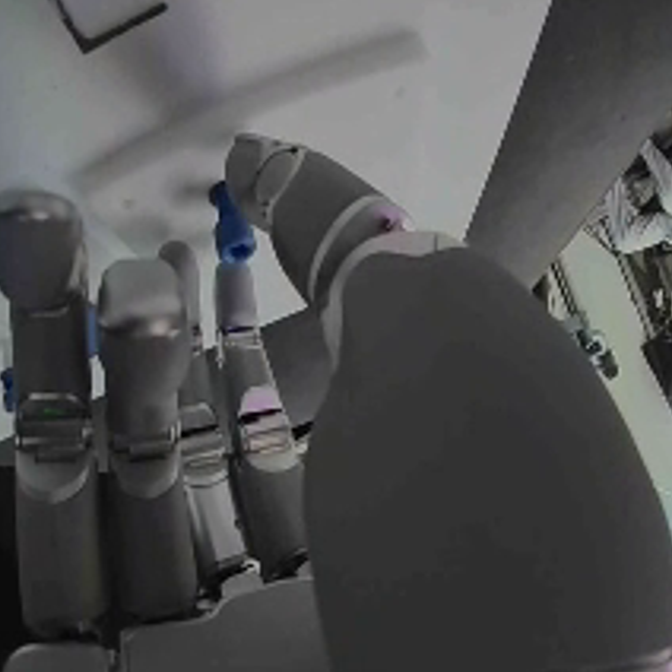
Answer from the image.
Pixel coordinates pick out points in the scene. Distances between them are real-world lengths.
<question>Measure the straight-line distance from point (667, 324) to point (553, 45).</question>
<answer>around 313.1 cm</answer>
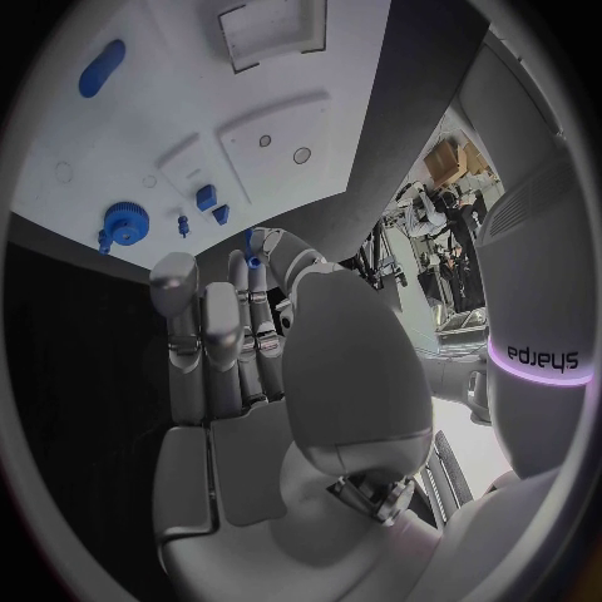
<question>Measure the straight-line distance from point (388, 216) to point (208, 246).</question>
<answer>around 287.1 cm</answer>
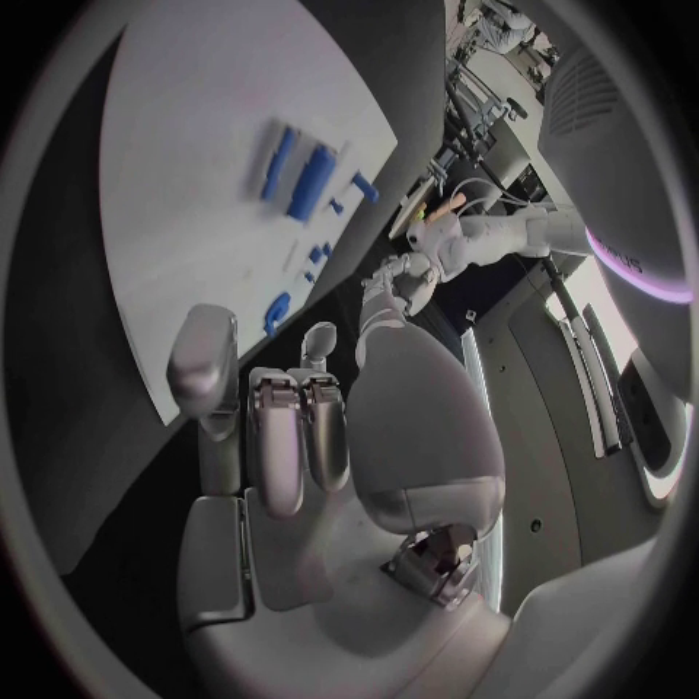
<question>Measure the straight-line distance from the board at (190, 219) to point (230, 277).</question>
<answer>around 8.7 cm</answer>
